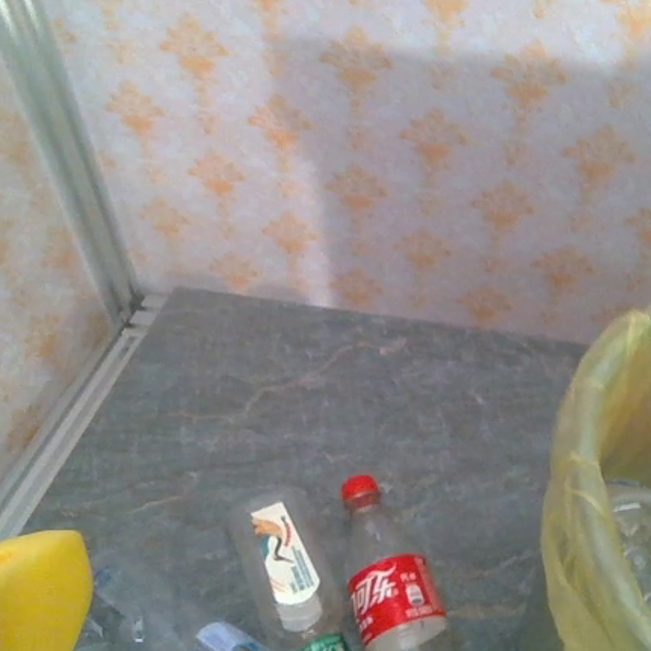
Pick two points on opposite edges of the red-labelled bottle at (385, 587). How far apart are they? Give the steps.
Physical size ~ 5.9 cm
Edges: (351, 598), (430, 574)
Size in the image = sqrt((430 - 351)**2 + (598 - 574)**2) = 83 px
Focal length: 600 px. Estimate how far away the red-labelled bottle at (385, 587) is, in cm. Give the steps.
Depth = focal length * physical size / size in the image = 600 * 5.9 / 83 = 42.7 cm
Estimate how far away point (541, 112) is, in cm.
49.4
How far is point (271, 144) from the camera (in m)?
0.56
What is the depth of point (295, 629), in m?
0.41
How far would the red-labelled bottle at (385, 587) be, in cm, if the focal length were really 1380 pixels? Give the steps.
Depth = focal length * physical size / size in the image = 1380 * 5.9 / 83 = 98.1 cm
